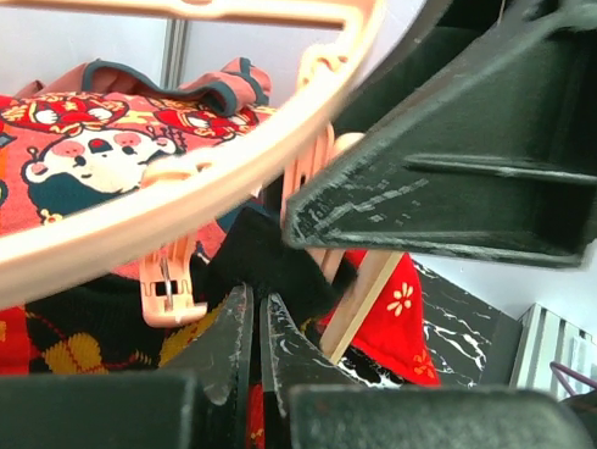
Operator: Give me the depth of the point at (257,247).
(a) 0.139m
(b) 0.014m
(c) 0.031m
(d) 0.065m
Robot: (a)
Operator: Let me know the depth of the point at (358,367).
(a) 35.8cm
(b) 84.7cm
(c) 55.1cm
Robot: (c)
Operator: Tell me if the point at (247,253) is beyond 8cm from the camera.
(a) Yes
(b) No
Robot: (a)
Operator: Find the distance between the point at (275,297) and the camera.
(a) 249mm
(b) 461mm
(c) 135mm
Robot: (c)
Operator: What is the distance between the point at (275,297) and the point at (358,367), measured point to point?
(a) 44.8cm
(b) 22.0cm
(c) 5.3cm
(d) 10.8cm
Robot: (a)
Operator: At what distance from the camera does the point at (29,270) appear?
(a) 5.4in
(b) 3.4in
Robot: (b)
